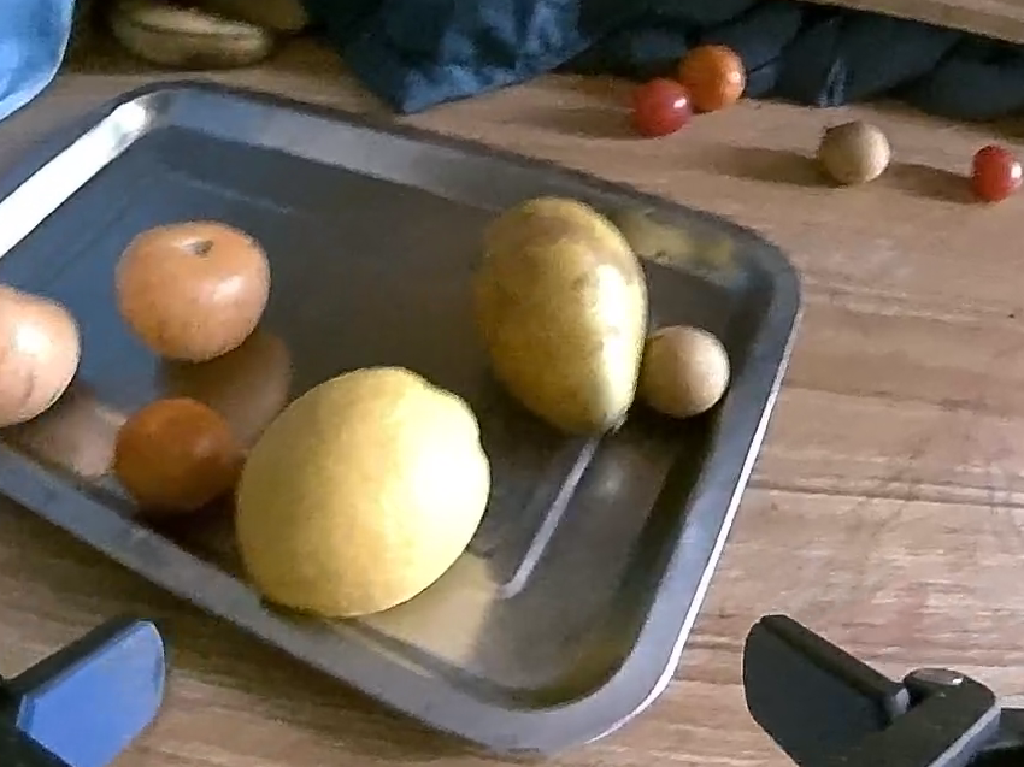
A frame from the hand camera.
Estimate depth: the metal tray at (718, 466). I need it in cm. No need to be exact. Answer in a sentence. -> The distance between the lens and the metal tray at (718, 466) is 24 cm.
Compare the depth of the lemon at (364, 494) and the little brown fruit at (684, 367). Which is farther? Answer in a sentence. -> Seen from the camera, of the lemon at (364, 494) and the little brown fruit at (684, 367) the further one is the little brown fruit.
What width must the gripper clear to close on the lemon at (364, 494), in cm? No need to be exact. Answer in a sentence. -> To grasp the lemon at (364, 494), the gripper must open about 7 cm.
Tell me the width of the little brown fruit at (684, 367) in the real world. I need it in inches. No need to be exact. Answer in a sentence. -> From the image, the width of the little brown fruit at (684, 367) is estimated at 1 in.
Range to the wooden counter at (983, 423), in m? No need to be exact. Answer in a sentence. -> From where the picture was taken, the wooden counter at (983, 423) is about 0.26 m away.
